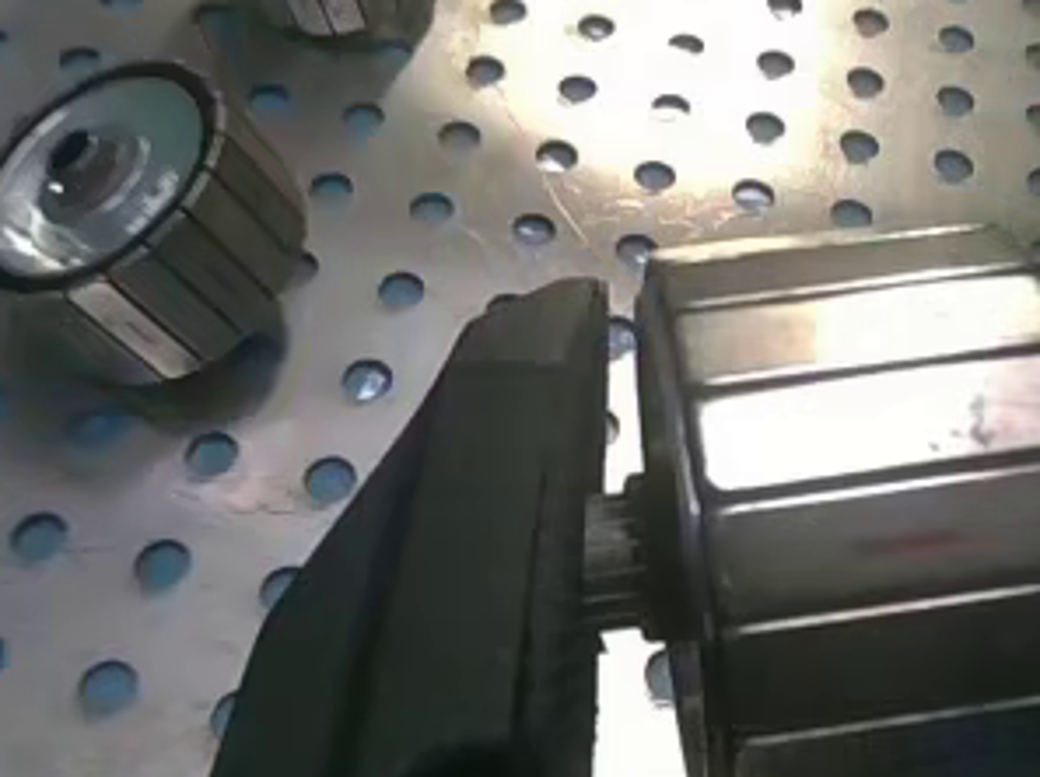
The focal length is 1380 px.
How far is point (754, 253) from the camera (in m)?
0.09
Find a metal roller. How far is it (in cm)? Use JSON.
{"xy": [138, 225], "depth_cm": 16.1}
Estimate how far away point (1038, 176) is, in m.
0.22
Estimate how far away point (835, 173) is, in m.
0.21
